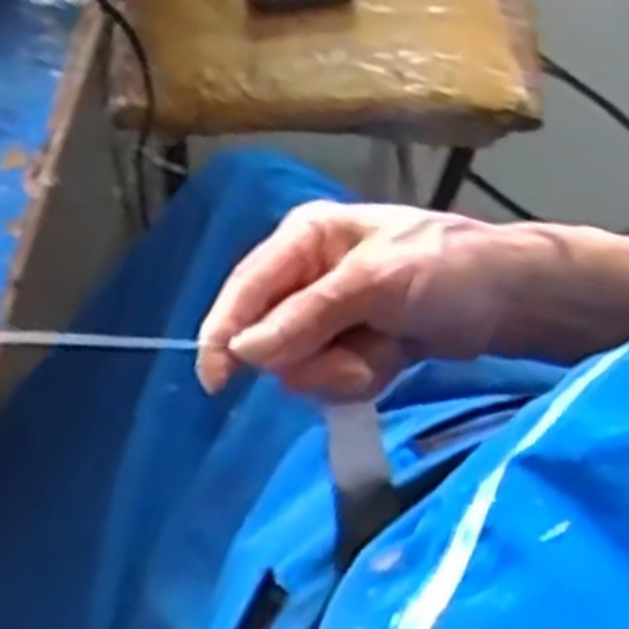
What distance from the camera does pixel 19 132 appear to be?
44.7 centimetres

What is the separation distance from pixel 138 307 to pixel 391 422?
0.768 feet

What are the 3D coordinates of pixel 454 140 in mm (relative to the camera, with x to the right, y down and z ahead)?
(102, -129, 750)

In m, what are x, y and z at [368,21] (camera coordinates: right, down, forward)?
(0.040, -0.214, 0.723)

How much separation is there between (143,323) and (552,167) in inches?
27.55

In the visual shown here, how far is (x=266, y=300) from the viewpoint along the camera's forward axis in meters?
0.367

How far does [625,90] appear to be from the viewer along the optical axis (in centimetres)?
122.1

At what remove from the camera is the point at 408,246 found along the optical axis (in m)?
0.365

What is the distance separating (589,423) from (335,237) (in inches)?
4.83

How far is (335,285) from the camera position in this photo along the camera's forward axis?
361 millimetres

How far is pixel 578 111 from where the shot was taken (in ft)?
3.953

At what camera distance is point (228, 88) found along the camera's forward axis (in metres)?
0.717

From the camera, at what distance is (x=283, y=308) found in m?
0.364

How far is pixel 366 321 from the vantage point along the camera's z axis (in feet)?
1.211

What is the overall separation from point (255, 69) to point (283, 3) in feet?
0.199

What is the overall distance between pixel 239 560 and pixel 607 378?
20.1 centimetres

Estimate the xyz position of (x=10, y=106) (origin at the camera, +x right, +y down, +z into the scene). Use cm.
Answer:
(-14.3, -9.7, 45.2)
